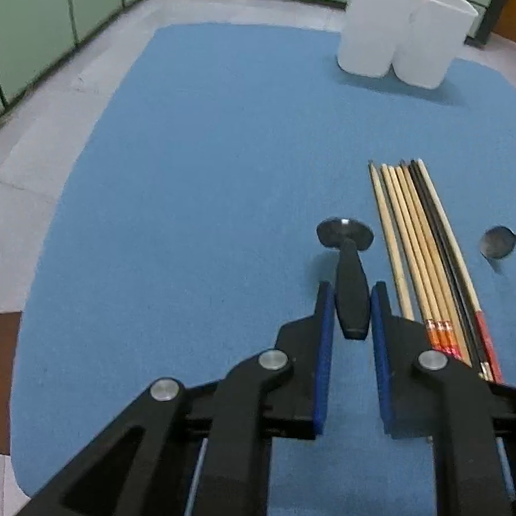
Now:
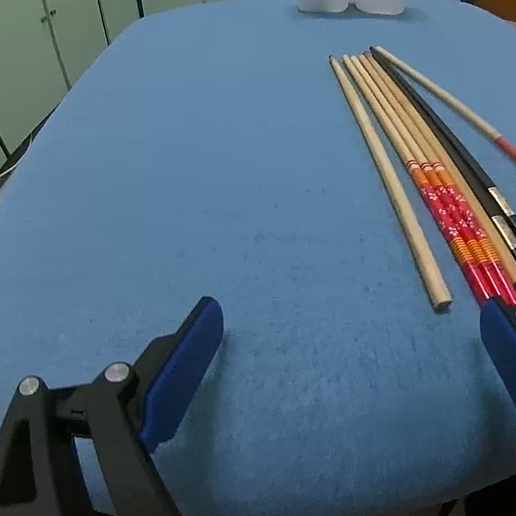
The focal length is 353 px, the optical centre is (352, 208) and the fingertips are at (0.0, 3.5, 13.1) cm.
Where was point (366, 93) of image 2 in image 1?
[399, 223]
